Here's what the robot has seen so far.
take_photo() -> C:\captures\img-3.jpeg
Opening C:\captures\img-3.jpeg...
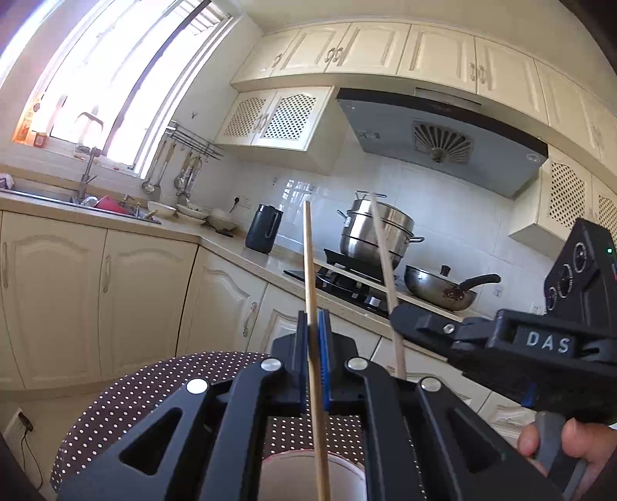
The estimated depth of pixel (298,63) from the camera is 1.1m.
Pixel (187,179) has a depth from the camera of 1.4m.
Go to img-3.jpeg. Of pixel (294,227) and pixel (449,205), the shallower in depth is pixel (449,205).
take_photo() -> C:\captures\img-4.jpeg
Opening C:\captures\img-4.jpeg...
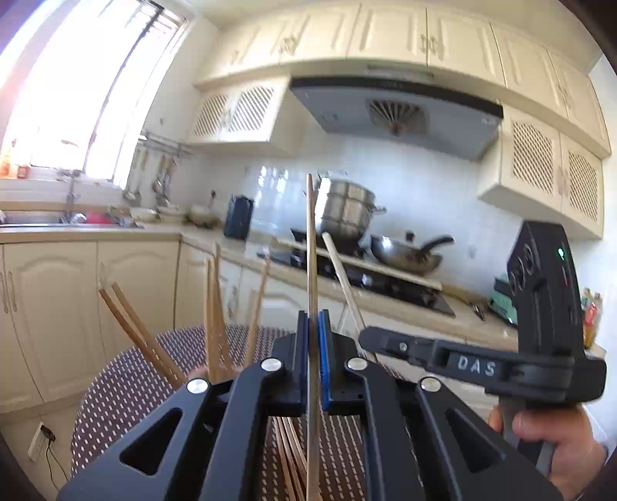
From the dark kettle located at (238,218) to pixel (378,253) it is 0.7m.
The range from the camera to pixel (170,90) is 1.1m.
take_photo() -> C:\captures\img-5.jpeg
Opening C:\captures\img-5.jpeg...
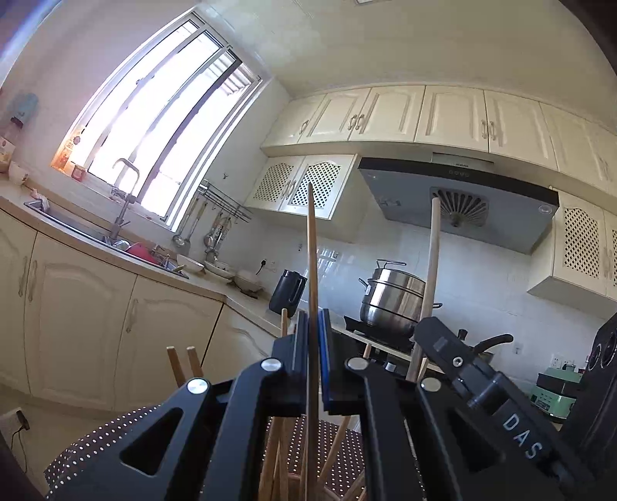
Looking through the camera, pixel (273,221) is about 1.7m away.
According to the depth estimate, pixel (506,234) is 0.9m from the camera.
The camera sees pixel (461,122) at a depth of 0.9m.
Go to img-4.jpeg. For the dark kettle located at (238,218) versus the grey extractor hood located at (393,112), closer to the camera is the grey extractor hood.
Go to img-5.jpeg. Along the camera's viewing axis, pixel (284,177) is 1.6m out.
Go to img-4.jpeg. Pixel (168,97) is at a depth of 1.1m.
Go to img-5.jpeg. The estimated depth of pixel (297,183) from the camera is 1.5m.
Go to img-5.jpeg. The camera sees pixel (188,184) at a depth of 1.4m.
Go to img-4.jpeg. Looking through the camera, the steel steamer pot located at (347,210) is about 1.0m away.
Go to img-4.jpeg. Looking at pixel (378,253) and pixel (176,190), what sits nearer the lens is pixel (378,253).
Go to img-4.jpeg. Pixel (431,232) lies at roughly 1.1m from the camera.
